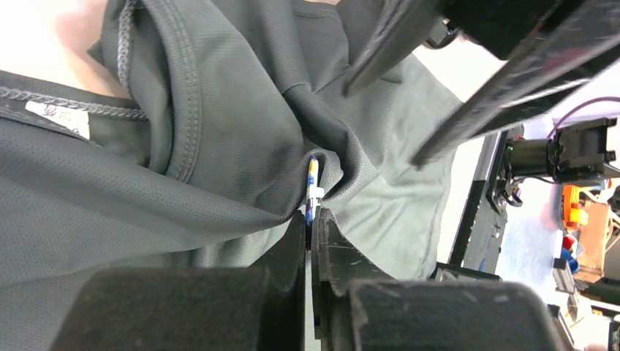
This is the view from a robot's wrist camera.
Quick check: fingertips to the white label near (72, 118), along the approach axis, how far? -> 0.025 m or so.
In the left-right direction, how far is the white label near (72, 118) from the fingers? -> Should be 0.106 m left.
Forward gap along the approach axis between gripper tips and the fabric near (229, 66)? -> Around 0.056 m to go.
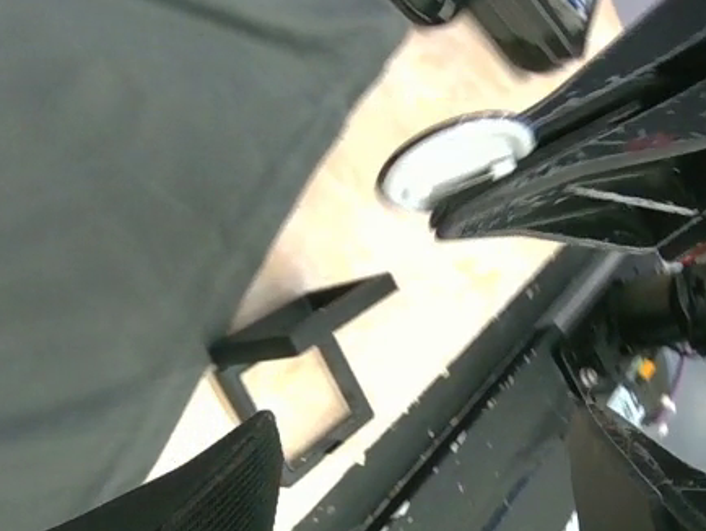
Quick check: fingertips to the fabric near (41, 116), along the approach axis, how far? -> 0.186 m or so.
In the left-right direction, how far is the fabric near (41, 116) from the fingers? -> Should be 0.172 m left.
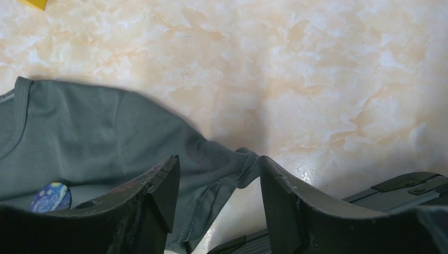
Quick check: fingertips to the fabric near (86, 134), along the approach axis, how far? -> 0.061 m or so.
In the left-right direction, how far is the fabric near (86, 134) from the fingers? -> Should be 0.133 m left.
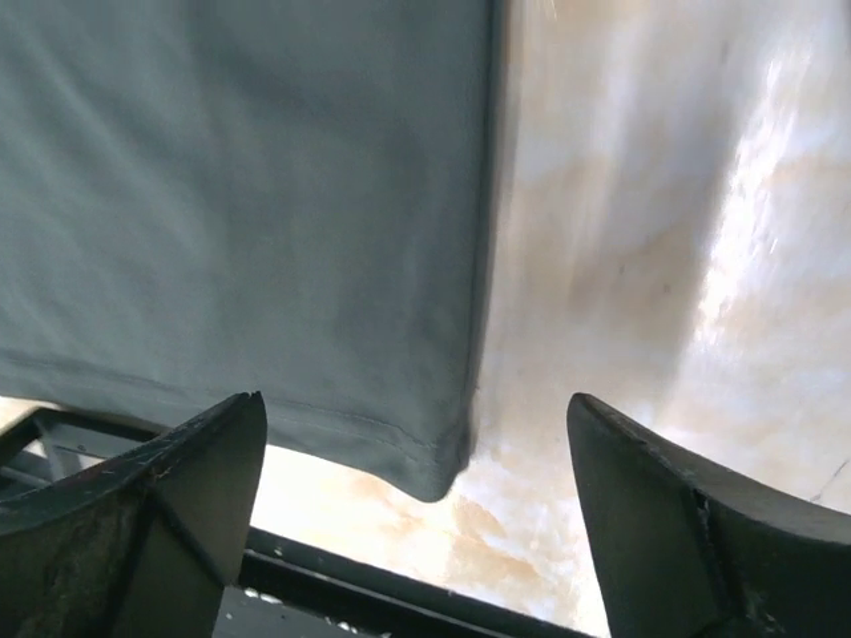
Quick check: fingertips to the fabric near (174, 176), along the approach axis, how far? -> 0.067 m or so.
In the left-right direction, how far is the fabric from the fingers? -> Should be 0.073 m left.
